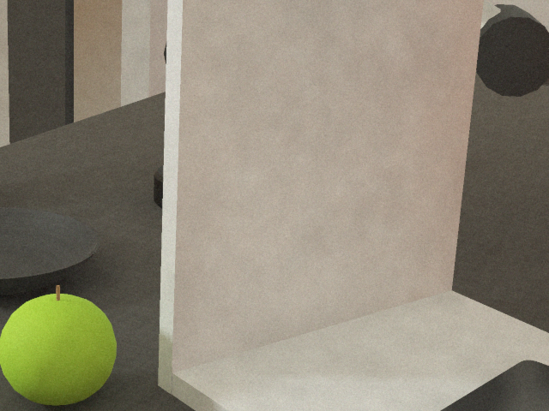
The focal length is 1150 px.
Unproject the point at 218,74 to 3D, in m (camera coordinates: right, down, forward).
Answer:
(-0.037, -0.086, 0.750)

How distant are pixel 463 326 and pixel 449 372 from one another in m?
0.086

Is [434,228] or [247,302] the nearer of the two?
[247,302]

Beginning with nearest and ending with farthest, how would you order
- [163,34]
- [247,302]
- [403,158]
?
[247,302] → [403,158] → [163,34]

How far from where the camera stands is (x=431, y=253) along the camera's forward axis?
0.940 metres

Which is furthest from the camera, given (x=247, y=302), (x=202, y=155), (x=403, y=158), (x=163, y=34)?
(x=163, y=34)

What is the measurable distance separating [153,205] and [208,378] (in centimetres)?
42.8

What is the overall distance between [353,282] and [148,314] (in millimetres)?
170

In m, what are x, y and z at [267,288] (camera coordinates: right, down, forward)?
(-0.005, 0.060, 0.832)

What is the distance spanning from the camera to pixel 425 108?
887 mm

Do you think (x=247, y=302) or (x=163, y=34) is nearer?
(x=247, y=302)

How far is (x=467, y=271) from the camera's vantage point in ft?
3.480

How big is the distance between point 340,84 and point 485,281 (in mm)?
304

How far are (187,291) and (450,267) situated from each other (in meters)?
0.272

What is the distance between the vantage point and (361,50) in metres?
0.826

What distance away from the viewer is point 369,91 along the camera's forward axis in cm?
84.3

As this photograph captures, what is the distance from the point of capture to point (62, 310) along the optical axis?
75.5 centimetres

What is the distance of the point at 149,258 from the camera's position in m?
1.050

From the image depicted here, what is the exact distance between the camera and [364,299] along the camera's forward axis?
0.904m

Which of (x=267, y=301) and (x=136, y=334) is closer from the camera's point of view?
(x=267, y=301)

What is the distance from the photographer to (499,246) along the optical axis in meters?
1.133

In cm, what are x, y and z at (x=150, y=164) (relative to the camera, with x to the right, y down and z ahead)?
(-14.4, -4.7, 133.7)

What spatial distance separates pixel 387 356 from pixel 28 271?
1.100 feet
